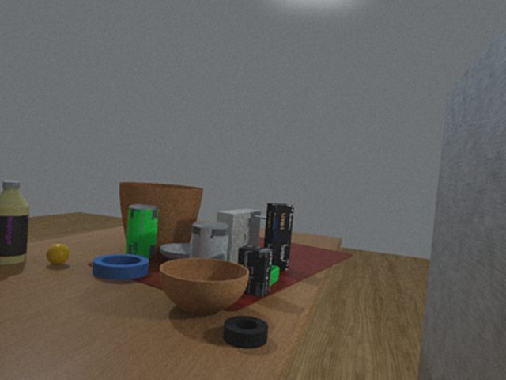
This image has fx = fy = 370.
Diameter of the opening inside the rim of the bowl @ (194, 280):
13.4 cm
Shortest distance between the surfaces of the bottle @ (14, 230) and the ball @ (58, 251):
4.9 cm
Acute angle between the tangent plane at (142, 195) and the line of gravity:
5°
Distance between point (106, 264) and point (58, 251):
12.7 cm
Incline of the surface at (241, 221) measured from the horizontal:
89°
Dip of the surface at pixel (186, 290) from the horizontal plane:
81°
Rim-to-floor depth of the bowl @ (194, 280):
5.8 cm
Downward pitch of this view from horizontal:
3°
